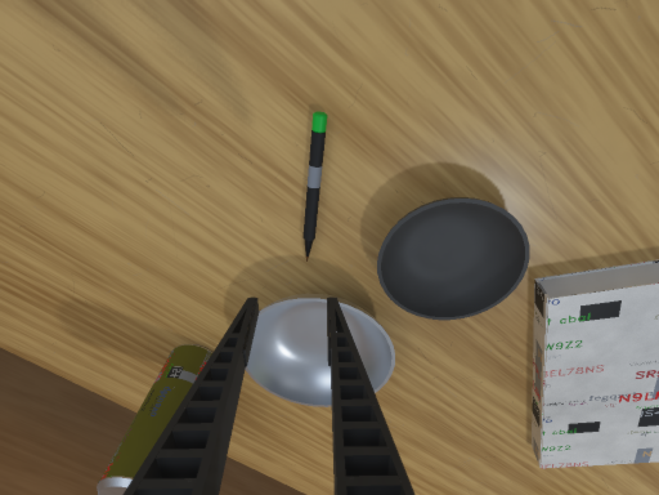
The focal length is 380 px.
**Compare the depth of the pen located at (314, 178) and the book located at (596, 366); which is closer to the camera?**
pen

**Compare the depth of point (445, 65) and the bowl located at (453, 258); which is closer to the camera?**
point (445, 65)

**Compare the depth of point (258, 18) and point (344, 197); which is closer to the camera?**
point (258, 18)

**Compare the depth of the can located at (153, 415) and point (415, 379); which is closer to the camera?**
can located at (153, 415)

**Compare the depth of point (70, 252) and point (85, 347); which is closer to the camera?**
point (70, 252)

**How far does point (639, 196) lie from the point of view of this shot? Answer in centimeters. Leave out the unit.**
26.1

